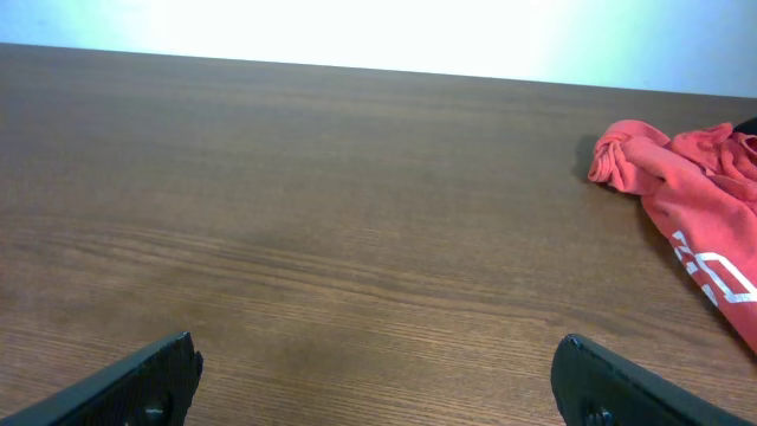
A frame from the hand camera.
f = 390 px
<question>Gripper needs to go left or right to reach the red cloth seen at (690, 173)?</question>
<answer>Right</answer>
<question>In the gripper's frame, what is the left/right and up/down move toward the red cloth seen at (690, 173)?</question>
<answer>Right: 266mm, down: 33mm</answer>
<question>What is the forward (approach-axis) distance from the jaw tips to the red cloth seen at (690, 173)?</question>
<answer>238mm</answer>
